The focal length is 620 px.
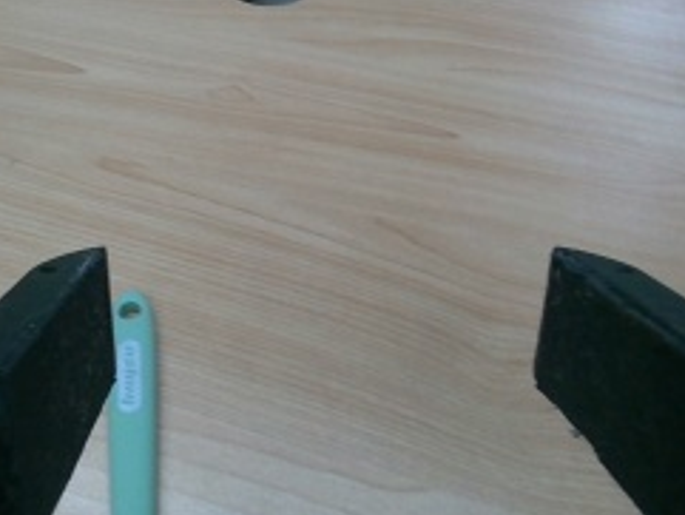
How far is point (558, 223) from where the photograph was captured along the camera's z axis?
250 millimetres

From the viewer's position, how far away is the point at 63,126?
10.17 inches

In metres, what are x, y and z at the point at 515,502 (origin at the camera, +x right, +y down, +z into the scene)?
(0.049, 0.070, 0.186)

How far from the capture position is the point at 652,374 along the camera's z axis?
80 millimetres

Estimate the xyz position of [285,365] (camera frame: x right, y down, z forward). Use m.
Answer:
(-0.019, 0.035, 0.203)

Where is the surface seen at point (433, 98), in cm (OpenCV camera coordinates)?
(4.1, -7.3, 28.9)

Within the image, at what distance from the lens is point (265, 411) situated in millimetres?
193

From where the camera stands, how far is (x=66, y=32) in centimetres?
29.8

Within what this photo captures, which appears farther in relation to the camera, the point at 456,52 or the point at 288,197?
the point at 456,52

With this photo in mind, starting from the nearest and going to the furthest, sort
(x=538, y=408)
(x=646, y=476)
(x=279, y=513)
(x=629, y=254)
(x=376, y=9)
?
(x=646, y=476) → (x=279, y=513) → (x=538, y=408) → (x=629, y=254) → (x=376, y=9)

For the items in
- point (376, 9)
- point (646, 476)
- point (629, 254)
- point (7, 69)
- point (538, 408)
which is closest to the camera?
point (646, 476)

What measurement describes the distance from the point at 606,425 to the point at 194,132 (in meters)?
0.215

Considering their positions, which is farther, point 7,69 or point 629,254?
point 7,69

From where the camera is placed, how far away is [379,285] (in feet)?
0.737

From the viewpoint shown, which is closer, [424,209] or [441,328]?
[441,328]

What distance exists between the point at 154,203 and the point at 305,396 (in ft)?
0.324

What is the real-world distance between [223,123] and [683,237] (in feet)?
0.624

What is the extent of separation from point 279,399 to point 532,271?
4.14 inches

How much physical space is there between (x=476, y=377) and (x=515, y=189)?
0.088 m

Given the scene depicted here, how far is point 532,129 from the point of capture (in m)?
0.282

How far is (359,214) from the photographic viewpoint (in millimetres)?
243

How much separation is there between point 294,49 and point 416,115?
72 millimetres

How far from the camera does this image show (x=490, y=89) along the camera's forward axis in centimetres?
29.6
